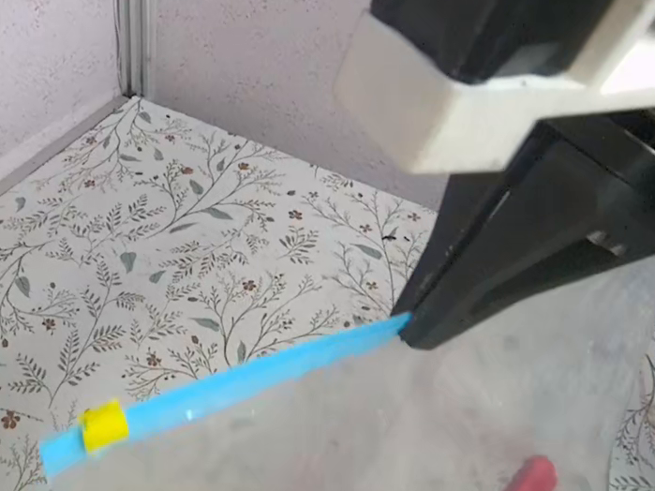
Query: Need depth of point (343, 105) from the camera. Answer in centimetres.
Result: About 14.3 centimetres from the camera.
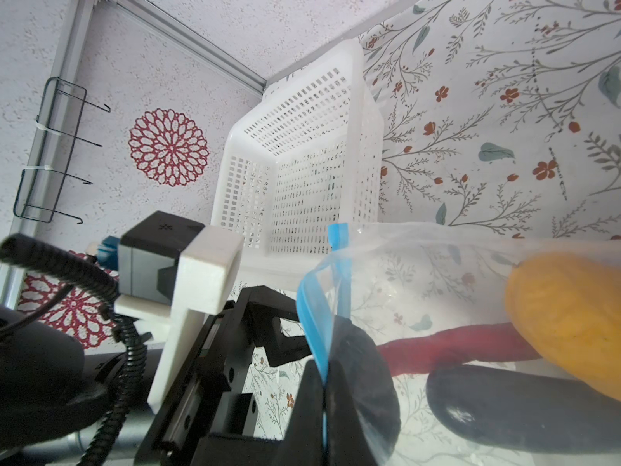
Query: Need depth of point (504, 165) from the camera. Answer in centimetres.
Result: About 23.6 centimetres from the camera.
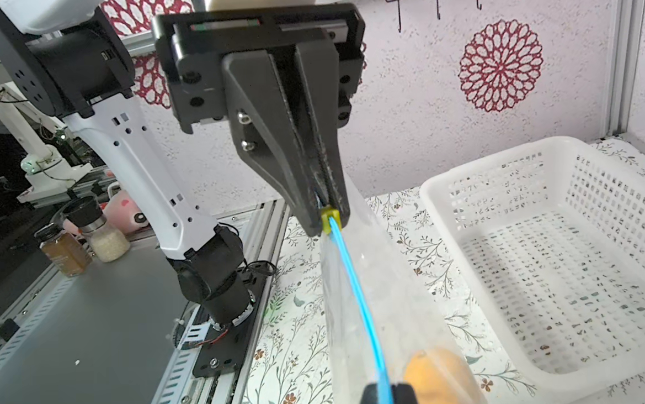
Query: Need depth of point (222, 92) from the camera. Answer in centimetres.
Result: About 19.2 centimetres from the camera.
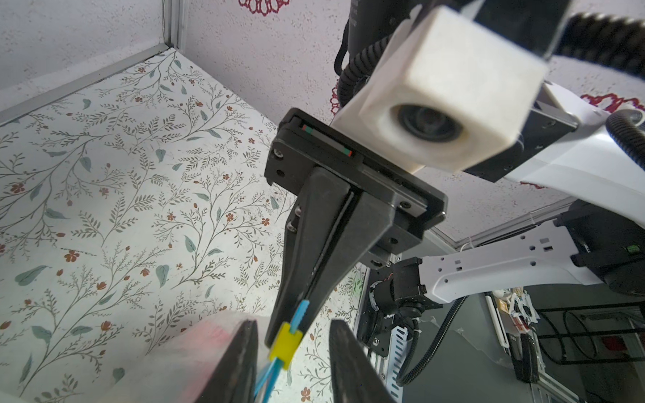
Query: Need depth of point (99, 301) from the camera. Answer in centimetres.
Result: About 31.5 centimetres from the camera.
